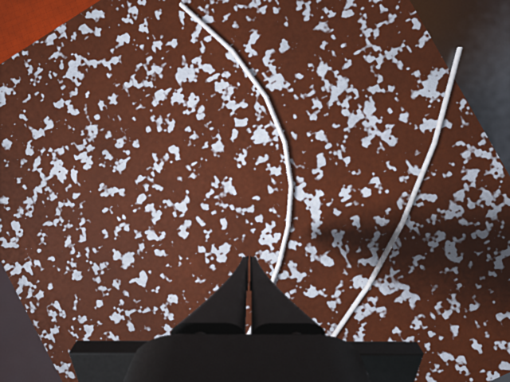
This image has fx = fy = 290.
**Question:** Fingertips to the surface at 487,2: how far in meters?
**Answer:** Roughly 0.230 meters.

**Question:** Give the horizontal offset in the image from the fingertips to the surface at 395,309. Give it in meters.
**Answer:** About 0.101 meters to the right, I think.

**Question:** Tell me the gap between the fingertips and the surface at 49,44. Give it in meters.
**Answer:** Looks like 0.220 meters.

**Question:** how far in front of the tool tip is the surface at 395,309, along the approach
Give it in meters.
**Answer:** 0.011 meters more.

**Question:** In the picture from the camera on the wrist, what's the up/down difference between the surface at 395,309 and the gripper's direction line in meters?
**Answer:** Estimate: 0.050 meters down.

